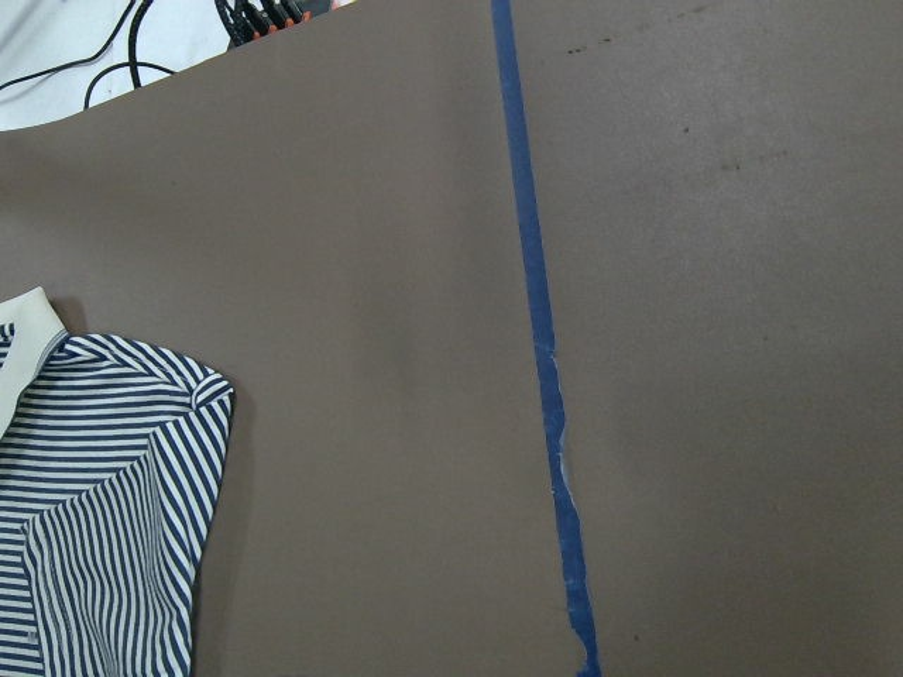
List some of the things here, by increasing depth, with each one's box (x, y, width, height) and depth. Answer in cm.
- blue tape: [492, 0, 109, 677], 27.8 cm
- striped shirt: [0, 334, 233, 343], 37.5 cm

